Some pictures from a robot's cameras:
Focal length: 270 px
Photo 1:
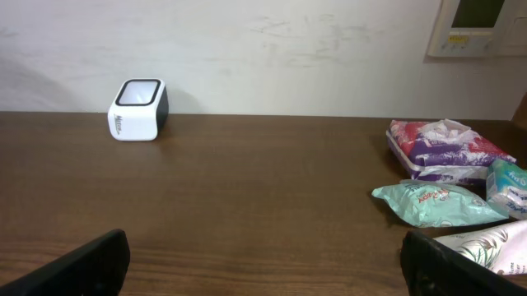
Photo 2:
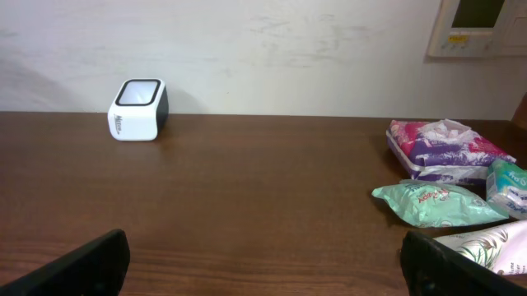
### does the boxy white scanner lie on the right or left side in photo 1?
left

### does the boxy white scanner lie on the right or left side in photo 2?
left

